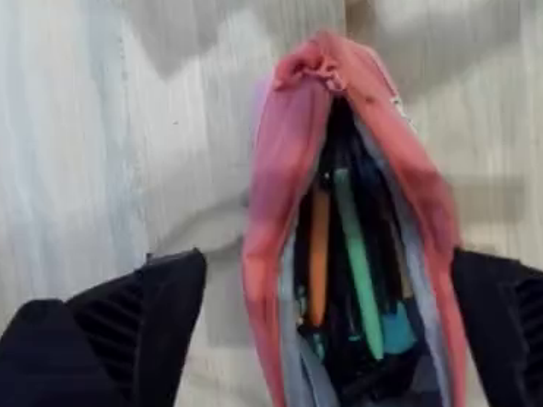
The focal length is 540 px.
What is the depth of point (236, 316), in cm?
34.9
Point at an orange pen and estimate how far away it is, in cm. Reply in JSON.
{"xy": [321, 193], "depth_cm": 29.9}
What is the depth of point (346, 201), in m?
0.30
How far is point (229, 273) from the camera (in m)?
0.35
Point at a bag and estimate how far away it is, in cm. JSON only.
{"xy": [353, 227], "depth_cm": 30.3}
